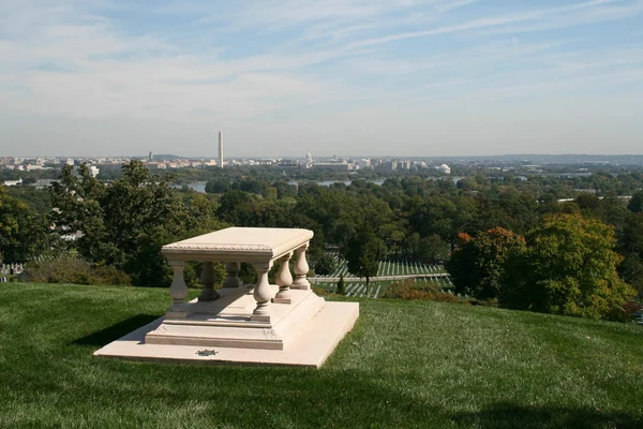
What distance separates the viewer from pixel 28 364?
27.5ft

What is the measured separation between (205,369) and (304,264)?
14.4ft

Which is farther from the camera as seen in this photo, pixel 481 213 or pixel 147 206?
pixel 481 213

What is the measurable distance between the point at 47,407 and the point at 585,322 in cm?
1112

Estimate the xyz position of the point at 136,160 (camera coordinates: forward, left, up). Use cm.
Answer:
(3119, 914, 268)

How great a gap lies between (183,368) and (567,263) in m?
21.6

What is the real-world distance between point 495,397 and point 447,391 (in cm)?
55

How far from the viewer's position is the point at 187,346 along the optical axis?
905 centimetres

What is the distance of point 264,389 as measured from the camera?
7.22 m

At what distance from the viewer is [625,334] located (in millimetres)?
12406

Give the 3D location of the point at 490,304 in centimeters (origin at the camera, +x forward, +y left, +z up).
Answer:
(3512, -940, -498)

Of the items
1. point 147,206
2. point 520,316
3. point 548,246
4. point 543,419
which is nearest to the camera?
point 543,419

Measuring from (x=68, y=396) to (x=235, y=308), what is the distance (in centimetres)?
337

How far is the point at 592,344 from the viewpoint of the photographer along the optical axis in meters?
10.7

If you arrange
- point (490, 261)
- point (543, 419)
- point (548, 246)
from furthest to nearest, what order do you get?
point (490, 261), point (548, 246), point (543, 419)

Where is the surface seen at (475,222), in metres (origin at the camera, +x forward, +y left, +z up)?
(66.88, -16.30, -0.85)

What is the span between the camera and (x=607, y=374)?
8.65 meters

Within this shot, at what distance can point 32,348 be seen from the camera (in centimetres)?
927

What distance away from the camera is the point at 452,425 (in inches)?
246

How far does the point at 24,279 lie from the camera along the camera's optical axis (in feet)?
79.8

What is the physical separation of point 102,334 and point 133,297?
3.42 meters

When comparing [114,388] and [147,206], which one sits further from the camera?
[147,206]

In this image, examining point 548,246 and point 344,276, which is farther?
point 344,276
